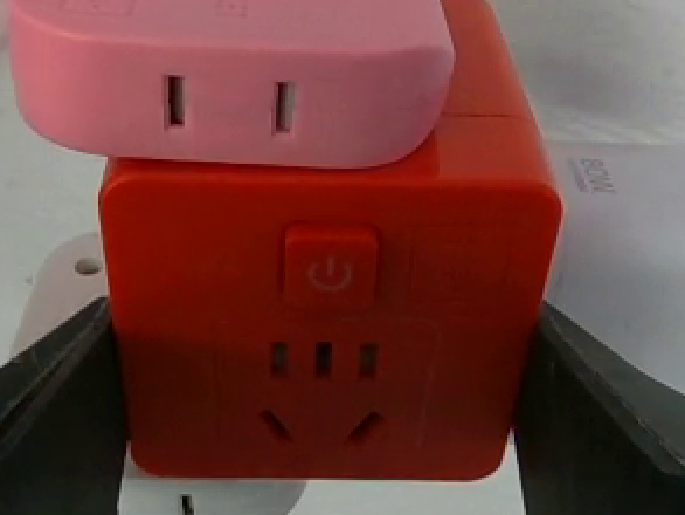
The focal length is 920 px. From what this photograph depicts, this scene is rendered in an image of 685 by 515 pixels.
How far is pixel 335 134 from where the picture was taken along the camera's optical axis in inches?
4.31

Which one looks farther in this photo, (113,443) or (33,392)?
(113,443)

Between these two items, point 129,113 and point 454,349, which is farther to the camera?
point 454,349

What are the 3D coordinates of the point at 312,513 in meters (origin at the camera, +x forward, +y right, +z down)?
(0.340, -0.011, 0.093)

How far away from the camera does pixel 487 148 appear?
0.390 feet

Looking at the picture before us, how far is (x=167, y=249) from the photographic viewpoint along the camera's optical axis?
0.118 meters

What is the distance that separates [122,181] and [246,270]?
0.020m

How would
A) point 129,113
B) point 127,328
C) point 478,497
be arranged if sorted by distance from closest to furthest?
point 129,113
point 127,328
point 478,497

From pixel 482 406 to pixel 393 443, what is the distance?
15 mm

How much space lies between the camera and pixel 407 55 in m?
0.105

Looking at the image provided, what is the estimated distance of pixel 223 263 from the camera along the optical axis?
0.393 feet

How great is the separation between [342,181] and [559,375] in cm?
3.6

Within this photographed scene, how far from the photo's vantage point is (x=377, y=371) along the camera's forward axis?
13.3 centimetres

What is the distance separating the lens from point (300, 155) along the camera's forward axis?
11.1cm

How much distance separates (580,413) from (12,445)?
61mm

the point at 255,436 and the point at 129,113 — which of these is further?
the point at 255,436

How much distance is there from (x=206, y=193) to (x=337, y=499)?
0.242 metres

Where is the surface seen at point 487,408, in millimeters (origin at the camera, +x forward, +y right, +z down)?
(138, 21, 22)

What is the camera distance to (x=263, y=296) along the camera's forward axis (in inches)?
4.85

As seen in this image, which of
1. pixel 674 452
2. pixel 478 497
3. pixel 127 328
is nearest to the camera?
pixel 674 452

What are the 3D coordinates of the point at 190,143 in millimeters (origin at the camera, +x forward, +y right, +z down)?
(109, -18, -14)

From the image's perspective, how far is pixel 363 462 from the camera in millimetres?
144

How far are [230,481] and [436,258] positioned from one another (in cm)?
5.7
